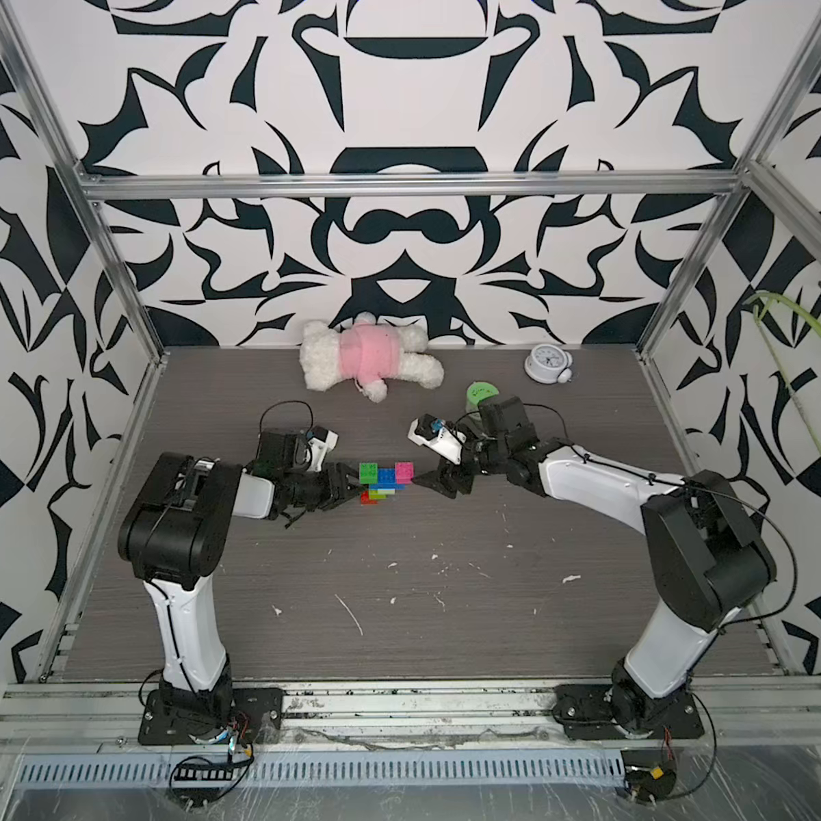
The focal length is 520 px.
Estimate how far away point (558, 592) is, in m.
0.878
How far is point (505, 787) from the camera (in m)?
0.703
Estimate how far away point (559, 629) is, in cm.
84.0
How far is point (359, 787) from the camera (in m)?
0.703
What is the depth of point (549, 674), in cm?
79.5
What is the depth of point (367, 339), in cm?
110.6
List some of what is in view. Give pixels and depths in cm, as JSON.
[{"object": "white alarm clock", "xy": [547, 362], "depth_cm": 116.0}, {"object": "white teddy bear pink shirt", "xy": [369, 352], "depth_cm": 109.5}]
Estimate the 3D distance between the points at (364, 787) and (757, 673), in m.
0.616
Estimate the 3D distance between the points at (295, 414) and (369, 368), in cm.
29.3
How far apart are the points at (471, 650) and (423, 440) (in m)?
0.341
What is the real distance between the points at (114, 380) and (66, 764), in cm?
68.8
